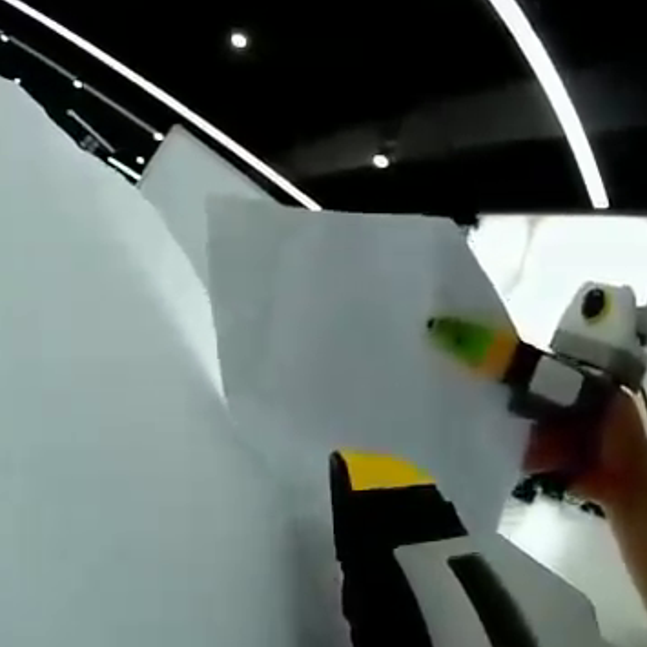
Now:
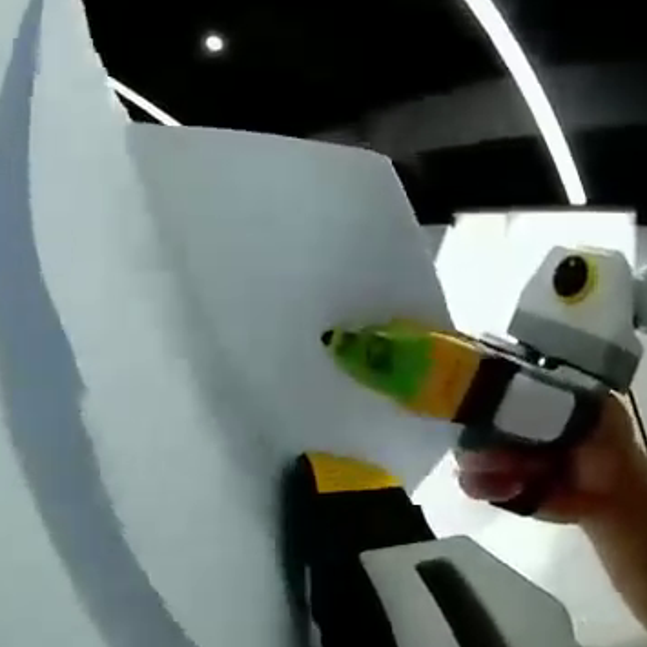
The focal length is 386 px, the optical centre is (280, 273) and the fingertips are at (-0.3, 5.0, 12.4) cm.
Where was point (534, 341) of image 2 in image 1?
[569, 351]
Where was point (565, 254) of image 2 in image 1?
[591, 287]
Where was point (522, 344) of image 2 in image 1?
[560, 353]
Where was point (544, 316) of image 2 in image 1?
[575, 332]
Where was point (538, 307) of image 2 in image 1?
[571, 326]
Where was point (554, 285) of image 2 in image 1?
[583, 310]
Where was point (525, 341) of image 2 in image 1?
[563, 352]
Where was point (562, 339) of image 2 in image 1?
[586, 348]
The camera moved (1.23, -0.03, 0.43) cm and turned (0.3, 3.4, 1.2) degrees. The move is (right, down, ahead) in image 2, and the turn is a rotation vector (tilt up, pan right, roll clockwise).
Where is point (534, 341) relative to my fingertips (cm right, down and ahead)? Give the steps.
Match in image 1: (569, 351)
Lens distortion: too large to triangulate
Estimated depth ≈ 16.7 cm
Right of the camera ≈ 13.3 cm
Down from the camera ≈ 3.6 cm
From the fingertips = (right, down, depth) - fingertips = (13.3, 3.6, 16.7) - (-0.3, 5.0, 12.4) = (13.6, -1.4, 4.3) cm
Between the fingers? no
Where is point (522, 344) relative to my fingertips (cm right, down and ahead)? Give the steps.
Match in image 1: (560, 353)
Lens distortion: too large to triangulate
Estimated depth ≈ 17.6 cm
Right of the camera ≈ 13.1 cm
Down from the camera ≈ 3.9 cm
From the fingertips = (right, down, depth) - fingertips = (13.1, 3.9, 17.6) - (-0.3, 5.0, 12.4) = (13.4, -1.1, 5.2) cm
Between the fingers? no
